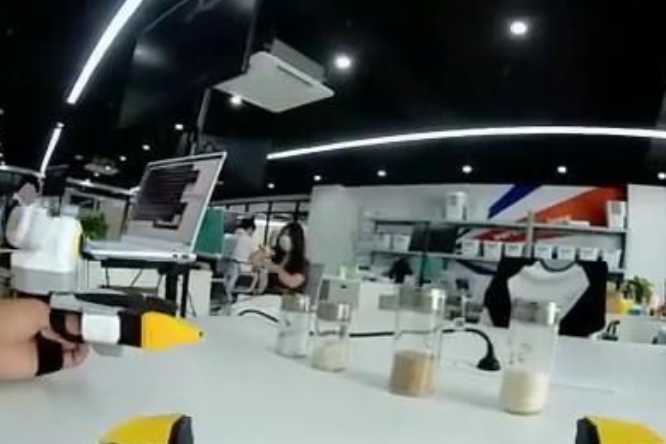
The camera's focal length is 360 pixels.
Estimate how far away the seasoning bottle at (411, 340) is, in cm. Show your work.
True span ≈ 4.9 cm
Edge pixels: (395, 339), (439, 344)
Span in pixels = √((439 − 395)² + (344 − 339)²) = 44 px
Distance = focal length × true span / span in pixels = 360 × 4.9 / 44 = 40.1 cm
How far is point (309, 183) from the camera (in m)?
5.75
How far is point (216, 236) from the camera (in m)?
1.74
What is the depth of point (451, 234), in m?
3.99
